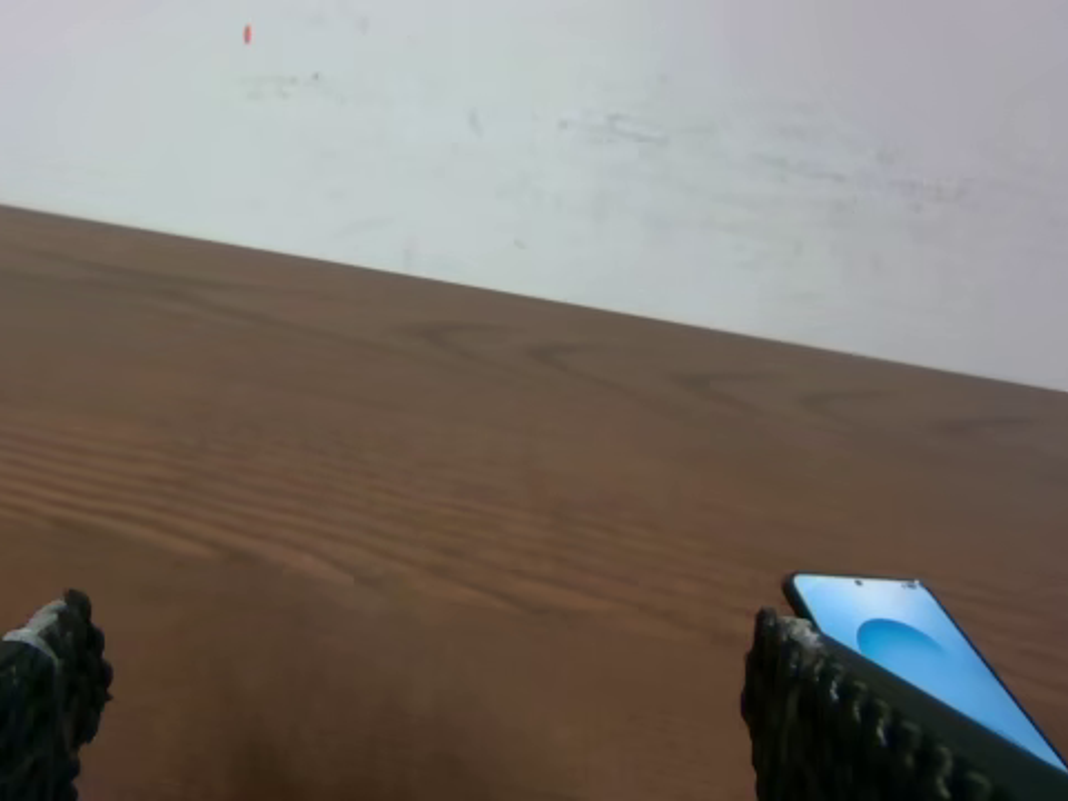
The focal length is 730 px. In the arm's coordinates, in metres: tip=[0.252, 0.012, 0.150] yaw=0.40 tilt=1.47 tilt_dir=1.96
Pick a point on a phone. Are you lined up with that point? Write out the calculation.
Phone: pixel (882, 615)
Spot straight below the gripper: below the picture
Offset right in the picture ≈ 0.236 m
Offset up in the picture ≈ 0.172 m
Picture right, in the arm's axes = (cos(yaw), sin(yaw)) = (cos(0.40), sin(0.40)) = (0.921, 0.389)
Picture up, in the arm's axes = (-sin(yaw), cos(yaw)) = (-0.389, 0.921)
Move = offset right × picture right + offset up × picture up = 0.236 × (0.921, 0.389) + 0.172 × (-0.389, 0.921) = (0.150, 0.250) m
Target = tip + move = (0.252, 0.012) + (0.150, 0.250) = (0.402, 0.262) m
Distance to move = √(0.150² + 0.250²) = 0.292 m
Lined up (within 0.02 m)? 0.292 ≥ 0.02, so no
